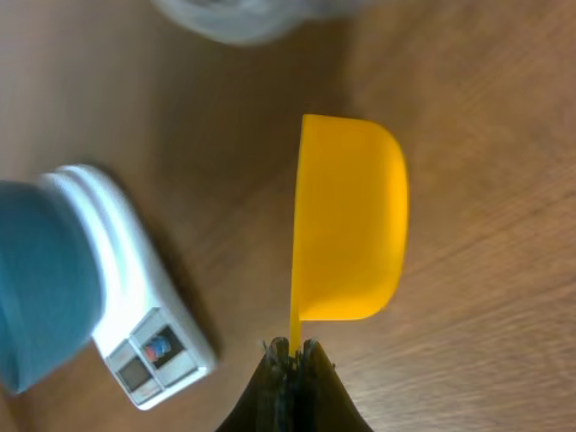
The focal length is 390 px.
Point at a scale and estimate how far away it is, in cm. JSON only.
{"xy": [155, 352], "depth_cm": 31.6}
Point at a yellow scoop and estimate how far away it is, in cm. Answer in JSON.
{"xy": [349, 232], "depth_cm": 8.5}
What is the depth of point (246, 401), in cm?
6.4
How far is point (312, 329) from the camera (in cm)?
22.7
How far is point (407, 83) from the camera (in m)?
0.16
